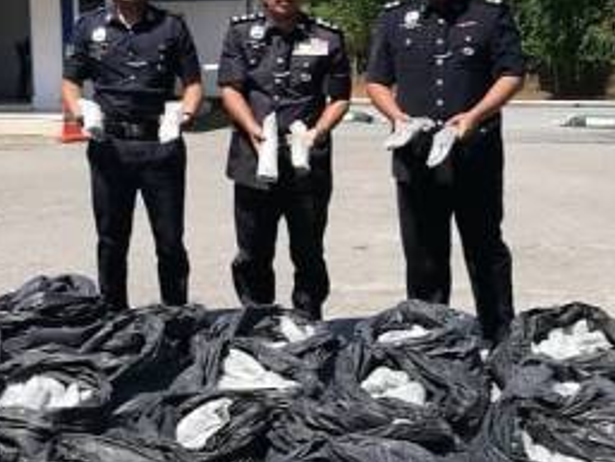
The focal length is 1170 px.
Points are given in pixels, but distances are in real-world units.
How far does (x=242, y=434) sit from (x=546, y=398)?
3.78ft

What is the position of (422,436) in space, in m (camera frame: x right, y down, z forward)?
(0.39, 0.70, 3.93)

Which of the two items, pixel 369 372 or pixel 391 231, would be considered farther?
pixel 391 231

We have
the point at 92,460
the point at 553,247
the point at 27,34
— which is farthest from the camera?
the point at 27,34

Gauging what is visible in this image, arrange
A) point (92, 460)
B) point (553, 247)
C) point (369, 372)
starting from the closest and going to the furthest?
point (92, 460) → point (369, 372) → point (553, 247)

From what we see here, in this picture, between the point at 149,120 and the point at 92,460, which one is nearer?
the point at 92,460

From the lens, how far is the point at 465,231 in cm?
535

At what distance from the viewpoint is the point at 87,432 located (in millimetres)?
4170

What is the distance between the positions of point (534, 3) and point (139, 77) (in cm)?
1990

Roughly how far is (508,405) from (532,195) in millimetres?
6951

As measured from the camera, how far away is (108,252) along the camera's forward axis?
5.58 m

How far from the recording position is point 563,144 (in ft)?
49.9

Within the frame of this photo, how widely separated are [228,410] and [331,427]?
0.38m

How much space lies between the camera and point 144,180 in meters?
5.44

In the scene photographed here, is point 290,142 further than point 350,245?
No

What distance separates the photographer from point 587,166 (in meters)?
13.0

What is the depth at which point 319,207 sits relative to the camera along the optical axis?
5353 millimetres

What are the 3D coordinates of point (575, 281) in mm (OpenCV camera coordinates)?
(1696, 317, 7340)

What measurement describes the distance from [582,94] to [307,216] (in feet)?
67.0

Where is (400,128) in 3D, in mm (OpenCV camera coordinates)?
(406, -445, 5082)

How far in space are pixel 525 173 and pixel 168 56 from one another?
755cm

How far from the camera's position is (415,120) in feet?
16.7

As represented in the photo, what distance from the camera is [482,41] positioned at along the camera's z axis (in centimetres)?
509
